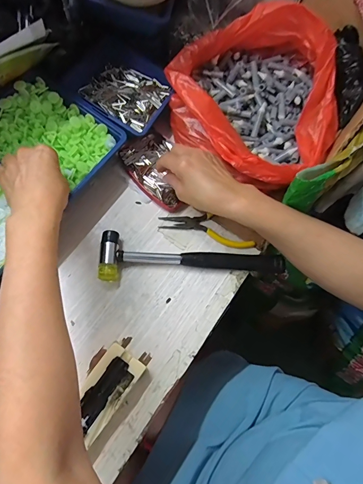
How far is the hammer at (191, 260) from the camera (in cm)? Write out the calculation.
Edge pixels: (98, 259), (283, 257)
Physical span parallel to the image plane: about 23.6 cm
Apparent span = sqrt((283 - 98)^2 + (259 - 257)^2) = 185 px
Focal length: about 330 px
Distance from the camera = focal length * physical span / apparent span = 330 * 23.6 / 185 = 42.1 cm
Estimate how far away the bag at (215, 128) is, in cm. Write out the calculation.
Edge pixels: (264, 2), (264, 191)
Physical span parallel to the image plane: about 25.6 cm
Apparent span = 191 - 2 = 189 px
Distance from the camera = focal length * physical span / apparent span = 330 * 25.6 / 189 = 44.7 cm
